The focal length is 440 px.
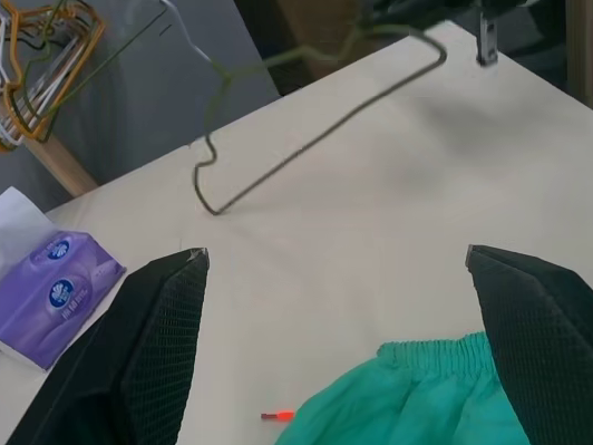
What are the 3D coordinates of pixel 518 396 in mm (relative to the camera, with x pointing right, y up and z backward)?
(42, -33, -81)

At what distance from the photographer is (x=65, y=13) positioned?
60.4 cm

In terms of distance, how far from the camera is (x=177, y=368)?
7.9cm

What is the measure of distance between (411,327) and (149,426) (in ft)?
0.700

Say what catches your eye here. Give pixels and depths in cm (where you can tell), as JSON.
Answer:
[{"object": "hanger", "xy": [313, 121]}, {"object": "waistband", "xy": [436, 356], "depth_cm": 21.9}]

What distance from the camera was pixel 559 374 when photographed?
6.9cm

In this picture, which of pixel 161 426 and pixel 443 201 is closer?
pixel 161 426

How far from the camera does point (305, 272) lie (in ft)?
1.096

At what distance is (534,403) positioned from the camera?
0.248 feet

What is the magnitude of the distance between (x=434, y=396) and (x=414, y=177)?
0.640 feet

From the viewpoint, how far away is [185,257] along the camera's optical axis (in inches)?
3.72

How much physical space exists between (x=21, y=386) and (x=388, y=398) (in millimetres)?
356

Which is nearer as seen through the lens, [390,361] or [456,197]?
[390,361]

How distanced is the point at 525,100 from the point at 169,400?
0.381 meters

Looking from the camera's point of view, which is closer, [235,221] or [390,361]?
[390,361]

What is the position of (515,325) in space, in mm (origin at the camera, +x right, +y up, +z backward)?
(42, -20, -82)

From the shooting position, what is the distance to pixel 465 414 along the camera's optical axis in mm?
190

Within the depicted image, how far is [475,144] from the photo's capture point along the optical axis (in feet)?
1.147
